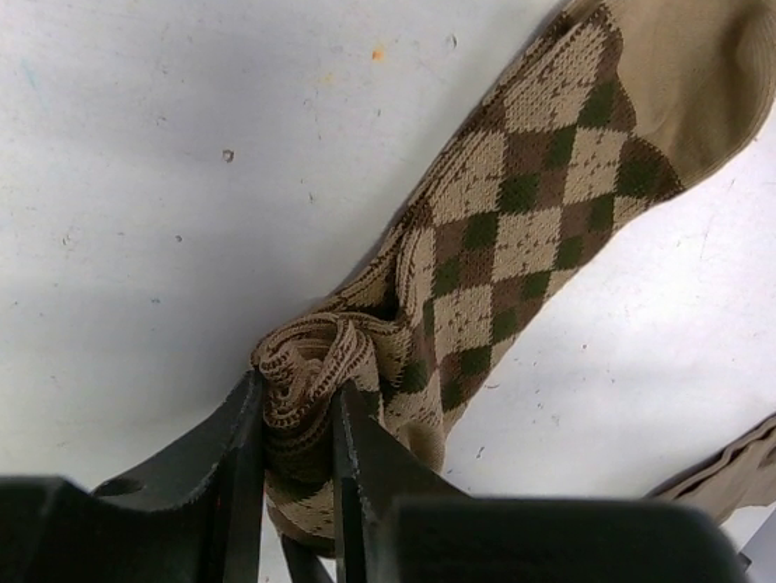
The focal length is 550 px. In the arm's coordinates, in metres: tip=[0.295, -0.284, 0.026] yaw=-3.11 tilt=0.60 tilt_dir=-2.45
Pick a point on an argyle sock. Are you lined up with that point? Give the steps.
Argyle sock: at (643, 87)
Spot straight below the gripper: (278, 354)
Error right in the image ≈ 0.118 m
Error up in the image ≈ 0.069 m
Image right, in the arm's axes = (cos(yaw), sin(yaw)) = (cos(-3.11), sin(-3.11)) = (-1.000, -0.032)
Image up, in the arm's axes = (-sin(yaw), cos(yaw)) = (0.032, -1.000)
Move = error right × image right + error up × image up = 0.118 × (-1.000, -0.032) + 0.069 × (0.032, -1.000) = (-0.116, -0.073) m
Target = tip + move = (0.295, -0.284) + (-0.116, -0.073) = (0.179, -0.357) m
Distance to move = √((-0.116)² + (-0.073)²) = 0.137 m
Lined up (within 0.02 m)? 0.137 ≥ 0.02, so no
